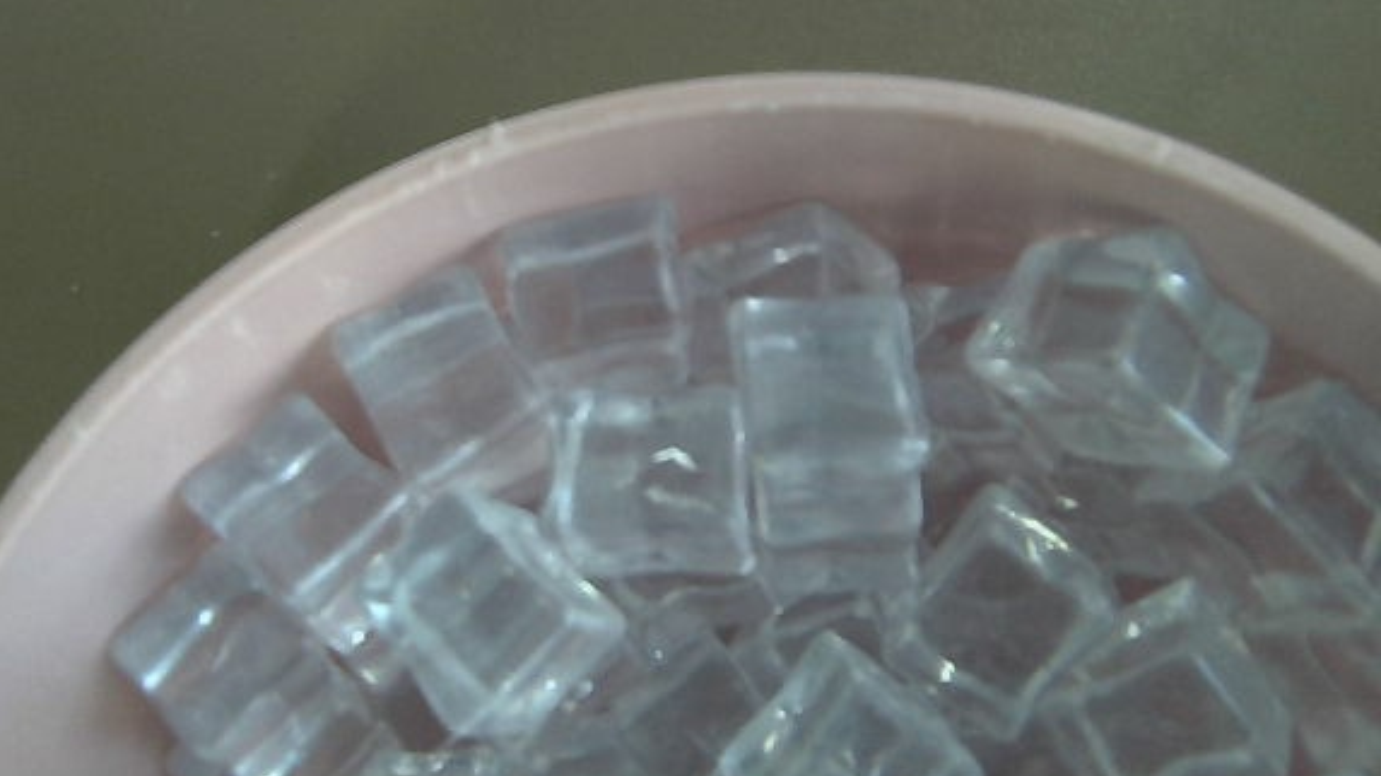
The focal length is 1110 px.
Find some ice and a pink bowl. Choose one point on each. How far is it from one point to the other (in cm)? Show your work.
Ice: at (1109, 336), depth ≈ 12.5 cm
Pink bowl: at (18, 748), depth ≈ 13.0 cm
Offset across the image ≈ 13.4 cm
Depth offset = 13.0 − 12.5 = 0.5 cm
Distance = √(offset across the image² + depth offset²) = √(13.4² + 0.5²) = 13.4 cm
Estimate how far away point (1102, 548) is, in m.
0.14
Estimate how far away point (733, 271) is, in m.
0.14
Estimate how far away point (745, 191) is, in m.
0.14
